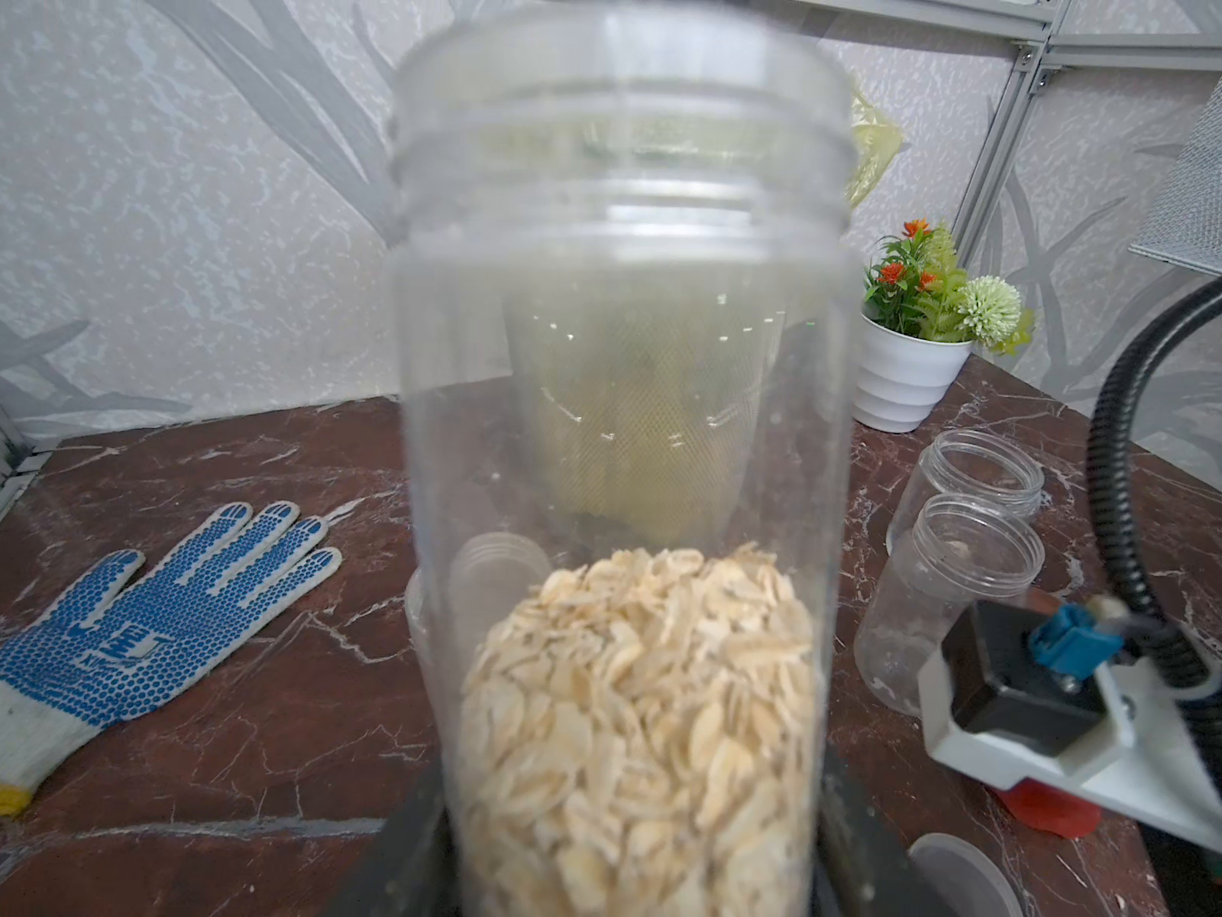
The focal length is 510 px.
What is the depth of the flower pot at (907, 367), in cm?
57.8
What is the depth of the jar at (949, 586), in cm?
31.6
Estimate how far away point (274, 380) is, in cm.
56.1
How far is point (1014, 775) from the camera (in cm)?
15.5
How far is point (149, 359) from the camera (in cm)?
50.6
